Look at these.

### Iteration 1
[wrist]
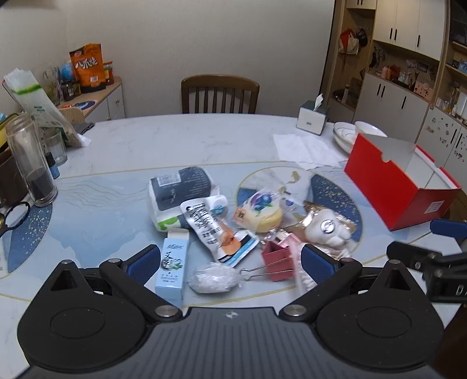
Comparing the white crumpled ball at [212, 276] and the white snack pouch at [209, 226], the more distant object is the white snack pouch.

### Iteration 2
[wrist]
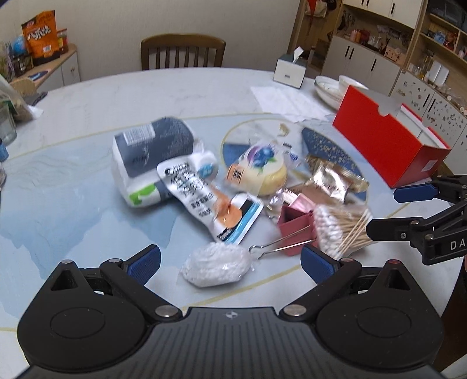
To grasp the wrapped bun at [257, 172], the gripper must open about 62 millimeters.
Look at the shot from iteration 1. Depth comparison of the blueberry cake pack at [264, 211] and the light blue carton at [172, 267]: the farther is the blueberry cake pack.
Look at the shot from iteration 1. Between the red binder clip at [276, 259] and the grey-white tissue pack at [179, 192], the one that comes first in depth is the red binder clip.
